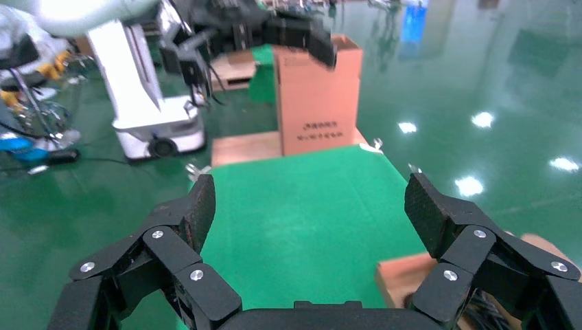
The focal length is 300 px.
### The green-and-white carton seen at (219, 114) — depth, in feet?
This photo doesn't show any green-and-white carton.

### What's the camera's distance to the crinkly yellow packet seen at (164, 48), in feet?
The camera can't see the crinkly yellow packet from here.

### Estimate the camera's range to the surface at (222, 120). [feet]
7.9 feet.

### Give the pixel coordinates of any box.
(401, 276)

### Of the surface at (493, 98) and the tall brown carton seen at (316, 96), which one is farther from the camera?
The surface at (493, 98).

